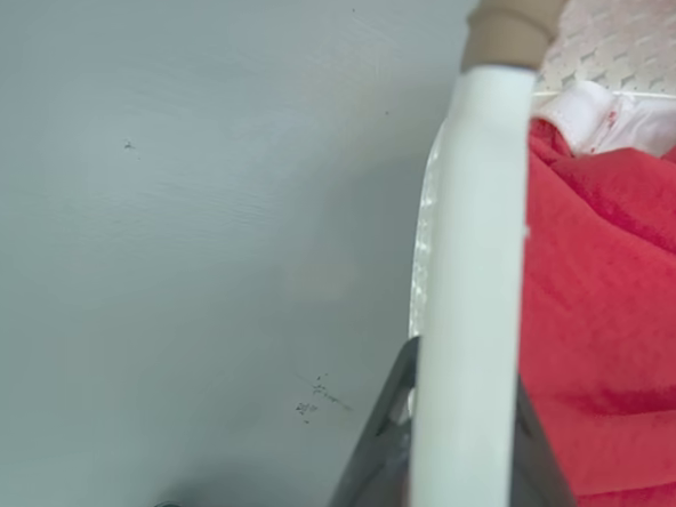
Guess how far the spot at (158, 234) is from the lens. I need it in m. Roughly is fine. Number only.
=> 0.37
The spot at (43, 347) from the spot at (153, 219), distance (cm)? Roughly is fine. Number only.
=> 11
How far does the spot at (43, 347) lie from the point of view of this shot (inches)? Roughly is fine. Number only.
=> 15
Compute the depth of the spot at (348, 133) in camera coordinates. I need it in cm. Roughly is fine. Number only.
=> 37
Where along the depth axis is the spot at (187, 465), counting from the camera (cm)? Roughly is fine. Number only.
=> 40
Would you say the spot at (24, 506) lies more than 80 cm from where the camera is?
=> No.
